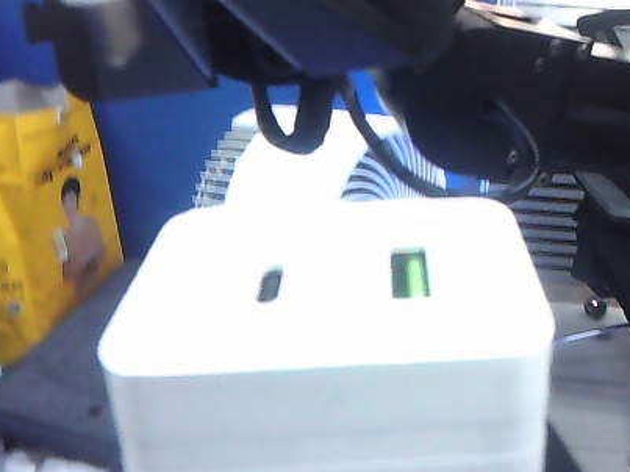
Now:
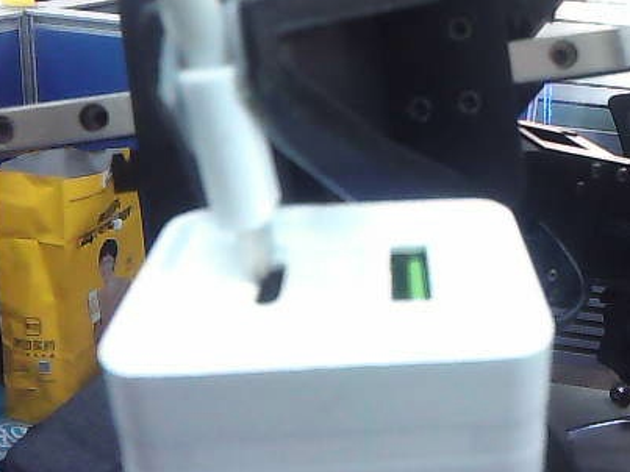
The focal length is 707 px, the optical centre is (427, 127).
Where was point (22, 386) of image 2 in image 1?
out of view
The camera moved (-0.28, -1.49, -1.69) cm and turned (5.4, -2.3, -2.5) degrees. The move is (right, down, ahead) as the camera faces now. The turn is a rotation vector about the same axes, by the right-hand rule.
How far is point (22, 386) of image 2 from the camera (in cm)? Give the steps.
In image 1: out of view, so can't triangulate
Depth by eye ~ 75.8 cm
